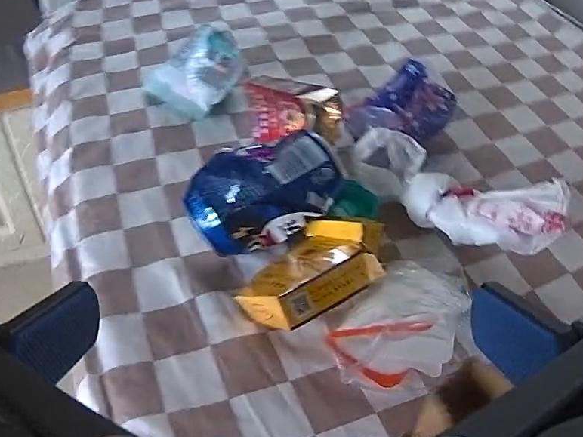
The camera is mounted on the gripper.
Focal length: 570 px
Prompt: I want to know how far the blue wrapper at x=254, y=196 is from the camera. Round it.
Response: 0.36 meters

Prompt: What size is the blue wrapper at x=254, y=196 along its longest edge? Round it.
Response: 0.10 meters

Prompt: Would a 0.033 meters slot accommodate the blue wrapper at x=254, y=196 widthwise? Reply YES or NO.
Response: NO

